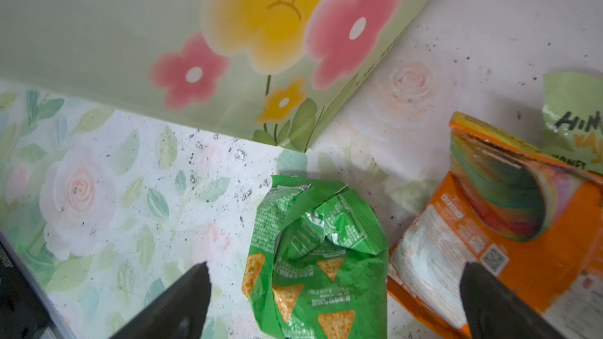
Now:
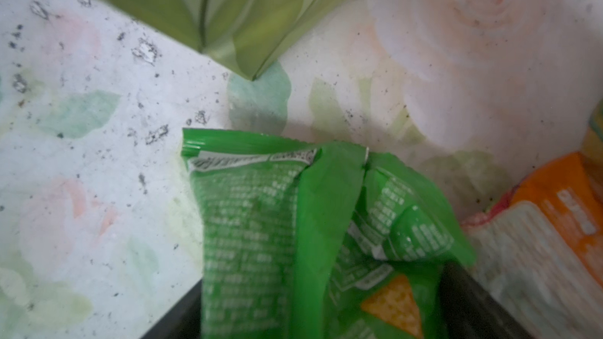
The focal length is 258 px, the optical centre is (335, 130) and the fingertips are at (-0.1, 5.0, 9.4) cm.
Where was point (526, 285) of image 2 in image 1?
[432, 253]
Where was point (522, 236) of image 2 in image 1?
[428, 224]
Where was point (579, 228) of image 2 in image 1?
[454, 215]
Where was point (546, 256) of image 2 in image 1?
[438, 233]
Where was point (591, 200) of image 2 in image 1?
[458, 198]
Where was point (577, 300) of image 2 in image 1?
[454, 256]
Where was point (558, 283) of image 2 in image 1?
[445, 248]
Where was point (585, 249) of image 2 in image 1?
[458, 227]
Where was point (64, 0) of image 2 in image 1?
[208, 138]
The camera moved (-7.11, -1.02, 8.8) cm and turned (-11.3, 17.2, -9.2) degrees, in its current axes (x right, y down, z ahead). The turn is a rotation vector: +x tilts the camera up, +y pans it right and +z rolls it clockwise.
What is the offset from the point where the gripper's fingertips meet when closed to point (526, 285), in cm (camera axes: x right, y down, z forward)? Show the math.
Same point in image 1: (432, 253)
Lens distortion: small
Without the rotation = (432, 253) rotated by (11.3, -17.2, 9.2) degrees = (333, 197)
Parallax in x = 333 - 526 = -193 px
Pixels from centre = 333 - 335 = -2 px
Depth = (focal length * move right - pixels from centre * move ahead) / parallax = (258 * (-7.11) - (-2) * 8.8) / (-193) = (-1834.38 - (-17.6)) / (-193) = -1816.78 / (-193) = 9.4 cm
Right of the camera: about 7.0 cm
Down from the camera: about 5.2 cm
Offset = (right, down, depth) - fingertips = (7.0, 5.2, 9.4) - (-0.1, 5.0, 9.4) = (7.1, 0.2, 0.0) cm
Between the fingers? no
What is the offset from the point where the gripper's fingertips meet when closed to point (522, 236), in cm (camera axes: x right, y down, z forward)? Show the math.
Same point in image 1: (428, 224)
Lens distortion: small
Without the rotation = (428, 224) rotated by (11.3, -17.2, 9.2) degrees = (334, 172)
Parallax in x = 334 - 522 = -188 px
Pixels from centre = 334 - 335 = -1 px
Depth = (focal length * move right - pixels from centre * move ahead) / parallax = (258 * (-7.11) - (-1) * 8.8) / (-188) = (-1834.38 - (-8.8)) / (-188) = -1825.58 / (-188) = 9.7 cm
Right of the camera: about 7.1 cm
Down from the camera: about 3.7 cm
Offset = (right, down, depth) - fingertips = (7.1, 3.7, 9.7) - (-0.1, 5.0, 9.4) = (7.2, -1.3, 0.3) cm
Between the fingers? no
